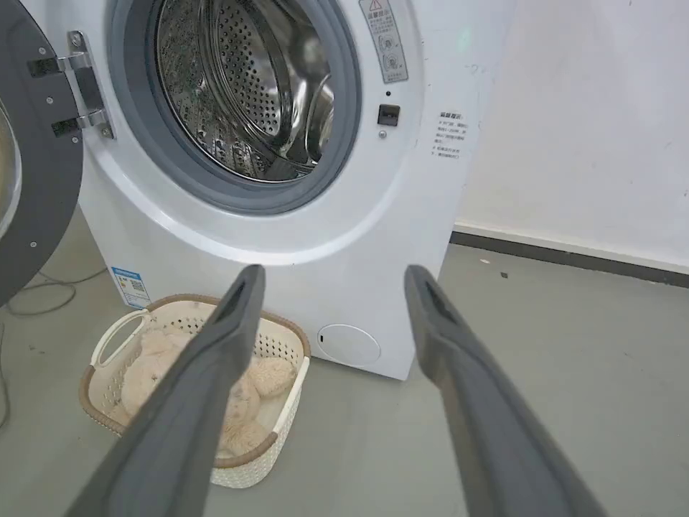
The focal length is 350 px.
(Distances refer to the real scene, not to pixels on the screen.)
The distance from the spot at pixel [10, 373] to the spot at pixel [672, 31] is 1419 millimetres.
The distance from the spot at pixel [93, 70] to the spot at pixel [82, 339] is 544 millimetres.
The distance from the spot at pixel [219, 209] to the spot at pixel [592, 390] is 767 millimetres.
The camera sees the spot at pixel [592, 390] at a depth of 687 millimetres.
The distance between the lens and the spot at pixel [93, 70] is 439 millimetres.
The spot at pixel [10, 373] is at a depth of 626 millimetres.
The distance between the lens and the spot at pixel [378, 169] is 432 millimetres.
The z-distance from the camera to the spot at pixel [219, 209] is 533 millimetres.
